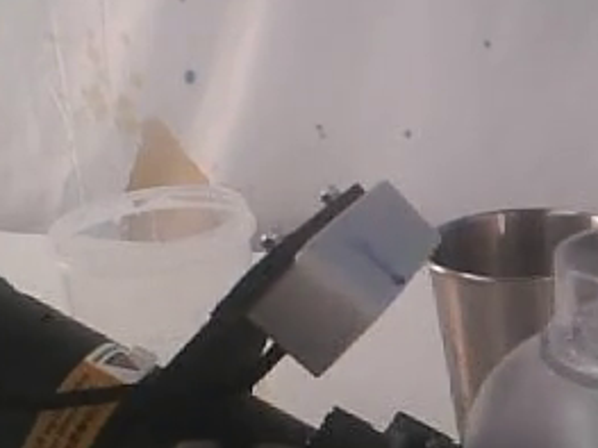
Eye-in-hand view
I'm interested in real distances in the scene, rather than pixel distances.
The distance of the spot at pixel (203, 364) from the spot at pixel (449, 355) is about 24.5 centimeters.
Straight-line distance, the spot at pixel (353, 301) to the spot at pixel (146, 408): 5.7 centimeters.
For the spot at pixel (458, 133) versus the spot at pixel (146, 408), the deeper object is the spot at pixel (458, 133).
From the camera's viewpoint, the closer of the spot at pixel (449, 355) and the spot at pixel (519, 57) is the spot at pixel (449, 355).
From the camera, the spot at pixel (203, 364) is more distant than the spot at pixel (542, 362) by 4.0 centimeters.
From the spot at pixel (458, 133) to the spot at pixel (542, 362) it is 60.2 centimeters.
